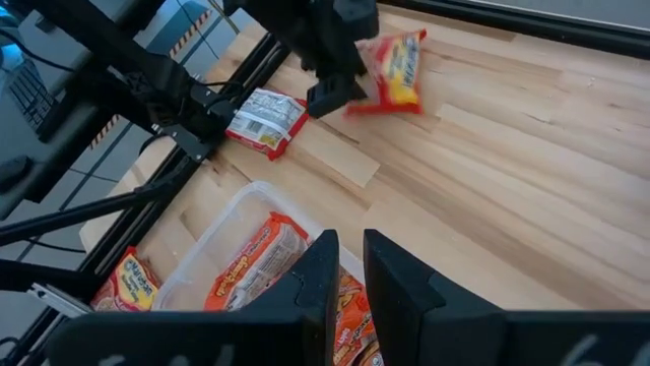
<question>So how far away from us is pixel (x=404, y=299) in this picture?</question>
<answer>about 69 mm</answer>
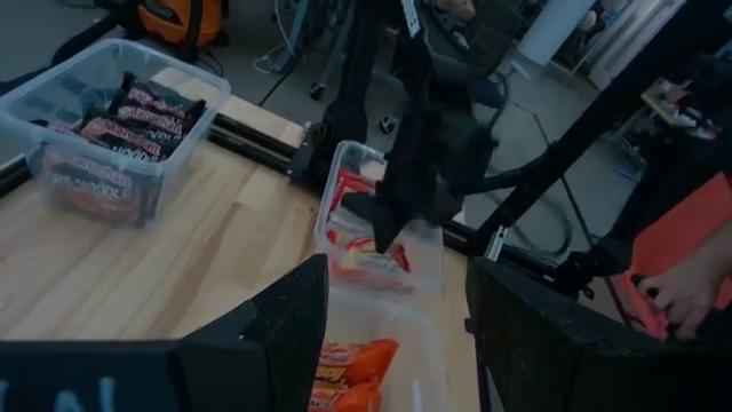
<question>So how far away from us is pixel (x=321, y=187) in this picture?</question>
<answer>about 738 mm</answer>
